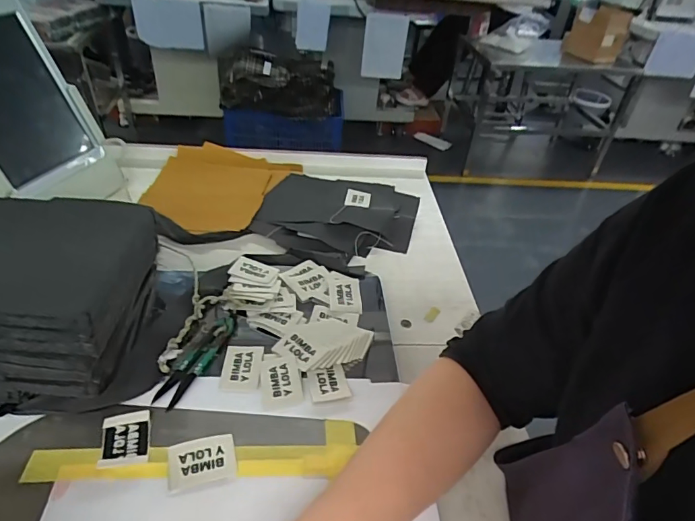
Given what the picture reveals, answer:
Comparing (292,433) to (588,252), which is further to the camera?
(292,433)

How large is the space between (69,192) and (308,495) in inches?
18.03

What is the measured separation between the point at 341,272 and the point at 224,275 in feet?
0.430

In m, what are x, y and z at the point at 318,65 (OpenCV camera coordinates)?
(-0.149, -0.991, 2.374)

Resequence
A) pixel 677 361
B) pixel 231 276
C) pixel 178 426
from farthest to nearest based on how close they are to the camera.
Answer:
pixel 231 276, pixel 178 426, pixel 677 361

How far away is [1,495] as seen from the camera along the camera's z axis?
32.9 centimetres

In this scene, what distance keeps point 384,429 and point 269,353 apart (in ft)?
0.489

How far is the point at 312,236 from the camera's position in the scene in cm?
60.4

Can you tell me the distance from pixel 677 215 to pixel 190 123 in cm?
250.1

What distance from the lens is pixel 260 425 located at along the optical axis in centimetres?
39.0

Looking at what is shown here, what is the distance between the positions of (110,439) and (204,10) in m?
1.795

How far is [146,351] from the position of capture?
16.97 inches

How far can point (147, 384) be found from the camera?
40.5cm

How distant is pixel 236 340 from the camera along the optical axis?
0.450 metres

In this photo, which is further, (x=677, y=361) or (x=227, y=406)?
(x=227, y=406)

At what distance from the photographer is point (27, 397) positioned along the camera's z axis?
1.228 feet

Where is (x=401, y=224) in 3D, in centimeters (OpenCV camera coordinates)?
(7.5, -5.1, 65.7)

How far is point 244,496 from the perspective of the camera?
343mm

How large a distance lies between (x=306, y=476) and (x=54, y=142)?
19.42 inches

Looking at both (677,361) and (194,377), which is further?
(194,377)

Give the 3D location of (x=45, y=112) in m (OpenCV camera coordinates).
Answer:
(-0.360, -0.176, 0.556)

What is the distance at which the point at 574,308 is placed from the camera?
27.0 centimetres

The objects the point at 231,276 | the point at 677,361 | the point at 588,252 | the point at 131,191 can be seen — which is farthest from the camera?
the point at 131,191
